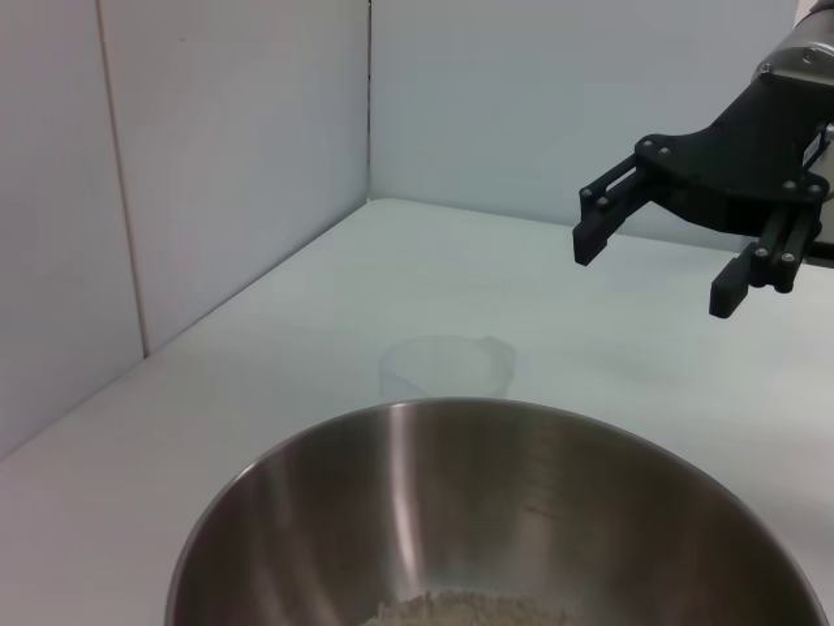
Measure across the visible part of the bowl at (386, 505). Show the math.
Actual size ≈ 21.5 cm
Edge pixels: (206, 512), (749, 512)
Size in pixels = 749 − 206 = 543 px
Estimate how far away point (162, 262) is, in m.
0.562
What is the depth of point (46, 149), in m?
0.445
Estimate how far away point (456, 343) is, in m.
0.602
